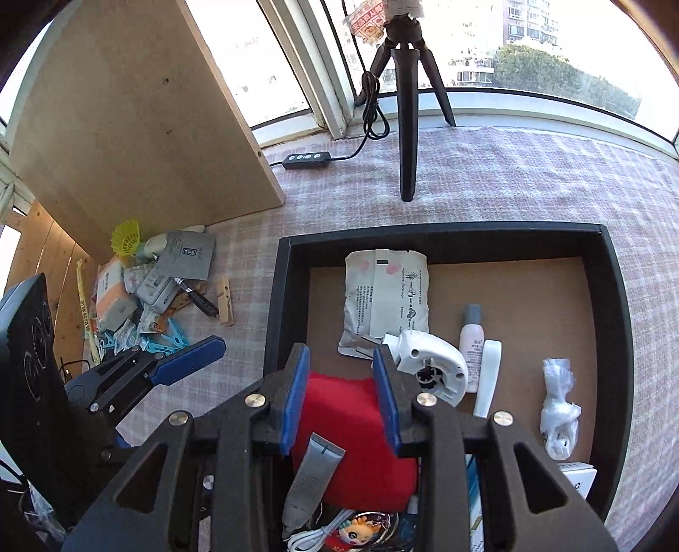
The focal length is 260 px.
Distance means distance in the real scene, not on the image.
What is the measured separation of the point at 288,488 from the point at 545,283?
28.4 centimetres

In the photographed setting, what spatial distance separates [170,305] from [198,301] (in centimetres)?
6.3

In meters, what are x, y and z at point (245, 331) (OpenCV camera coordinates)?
(-0.096, 0.049, 0.251)

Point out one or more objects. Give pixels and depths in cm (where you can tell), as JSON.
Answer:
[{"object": "white sachet", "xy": [386, 301], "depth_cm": 19.9}, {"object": "pink bottle", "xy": [472, 340], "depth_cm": 17.2}, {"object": "black tray", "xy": [611, 297]}, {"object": "red cloth", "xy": [352, 425], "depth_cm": 15.2}]

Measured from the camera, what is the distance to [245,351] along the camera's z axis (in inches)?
9.58

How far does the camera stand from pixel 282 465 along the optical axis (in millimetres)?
163

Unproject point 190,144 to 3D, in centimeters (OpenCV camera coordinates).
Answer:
(-15.7, -14.6, 21.4)

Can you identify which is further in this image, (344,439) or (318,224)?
(318,224)

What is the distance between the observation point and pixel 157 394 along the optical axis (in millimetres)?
258

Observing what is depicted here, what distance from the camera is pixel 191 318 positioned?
27.8 cm

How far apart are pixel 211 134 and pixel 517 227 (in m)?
0.288

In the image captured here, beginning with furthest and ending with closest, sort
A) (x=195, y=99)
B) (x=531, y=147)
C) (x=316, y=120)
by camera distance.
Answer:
(x=316, y=120), (x=531, y=147), (x=195, y=99)

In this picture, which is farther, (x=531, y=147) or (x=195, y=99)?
(x=531, y=147)

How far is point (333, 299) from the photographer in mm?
234

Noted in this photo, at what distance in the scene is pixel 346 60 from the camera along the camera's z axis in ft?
0.770

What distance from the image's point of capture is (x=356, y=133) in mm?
310

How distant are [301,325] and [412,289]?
0.097 metres

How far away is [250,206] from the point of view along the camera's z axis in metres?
0.293
